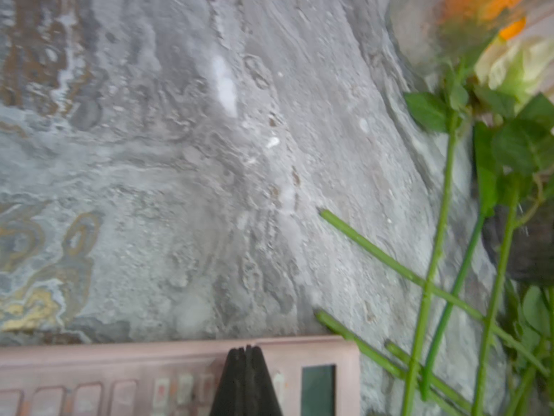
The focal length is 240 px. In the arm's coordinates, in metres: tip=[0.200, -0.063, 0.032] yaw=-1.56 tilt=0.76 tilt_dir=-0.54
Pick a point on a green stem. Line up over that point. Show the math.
Green stem: at (428, 369)
Going straight down, the gripper lands at: (223, 339)
Offset right in the image ≈ 0.153 m
Offset up in the image ≈ -0.037 m
Image right, in the arm's axes = (cos(yaw), sin(yaw)) = (cos(-1.56), sin(-1.56)) = (0.011, -1.000)
Image up, in the arm's axes = (-sin(yaw), cos(yaw)) = (1.000, 0.011)
Move = offset right × image right + offset up × image up = 0.153 × (0.011, -1.000) + (-0.037) × (1.000, 0.011) = (-0.035, -0.153) m
Target = tip + move = (0.200, -0.063) + (-0.035, -0.153) = (0.165, -0.216) m
Length of the move = √((-0.035)² + (-0.153)²) = 0.157 m
Lined up already (within 0.02 m)? 0.157 ≥ 0.02, so no
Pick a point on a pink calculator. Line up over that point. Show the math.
Pink calculator: at (132, 385)
Going straight down, the gripper lands at: (223, 339)
Offset right in the image ≈ -0.040 m
Offset up in the image ≈ -0.005 m
Image right, in the arm's axes = (cos(yaw), sin(yaw)) = (cos(-1.56), sin(-1.56)) = (0.011, -1.000)
Image up, in the arm's axes = (-sin(yaw), cos(yaw)) = (1.000, 0.011)
Move = offset right × image right + offset up × image up = -0.040 × (0.011, -1.000) + (-0.005) × (1.000, 0.011) = (-0.005, 0.040) m
Target = tip + move = (0.200, -0.063) + (-0.005, 0.040) = (0.195, -0.023) m
Length of the move = √((-0.005)² + 0.040²) = 0.040 m
Lined up already (within 0.02 m)? 0.040 ≥ 0.02, so no
